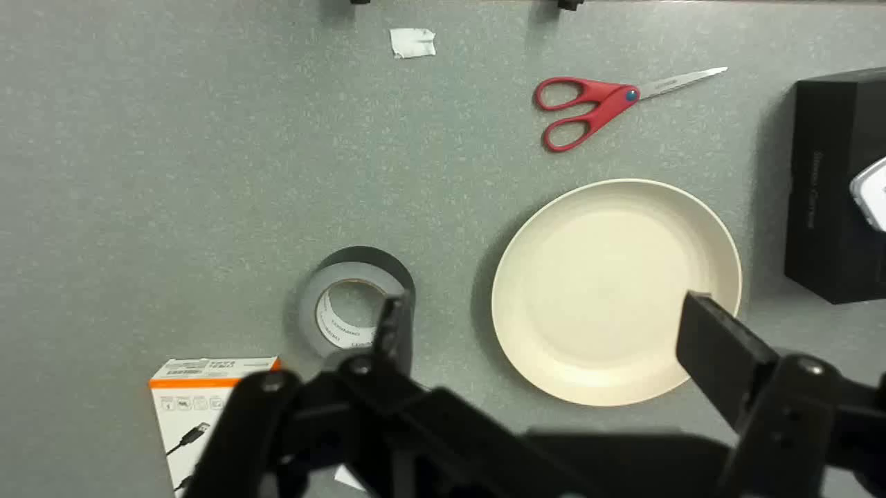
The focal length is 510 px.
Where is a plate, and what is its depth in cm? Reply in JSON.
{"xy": [609, 276], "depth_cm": 54.6}
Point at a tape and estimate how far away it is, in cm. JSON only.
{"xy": [312, 308], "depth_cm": 50.8}
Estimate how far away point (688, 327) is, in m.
0.155
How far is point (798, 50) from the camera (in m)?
0.476
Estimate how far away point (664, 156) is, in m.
0.509
